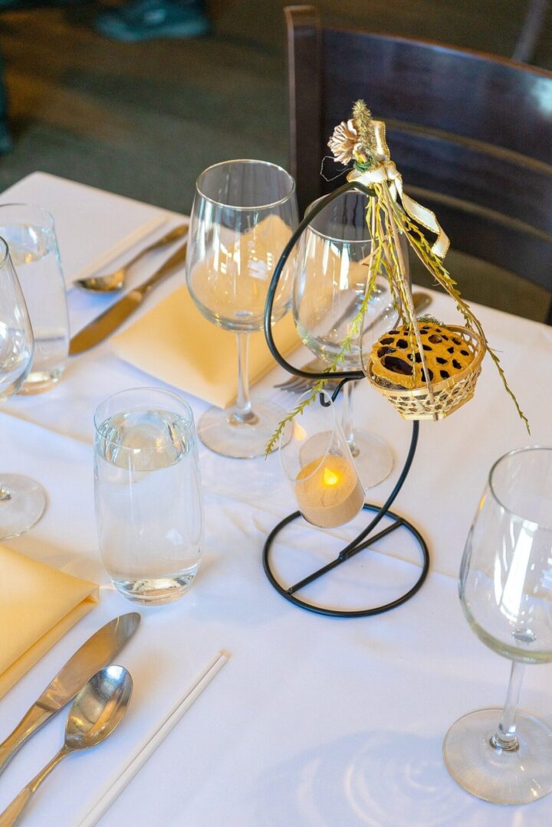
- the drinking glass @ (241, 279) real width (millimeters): 69
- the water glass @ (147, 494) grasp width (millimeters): 61
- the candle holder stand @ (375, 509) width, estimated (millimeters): 96
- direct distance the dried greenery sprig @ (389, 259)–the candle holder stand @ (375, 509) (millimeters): 198
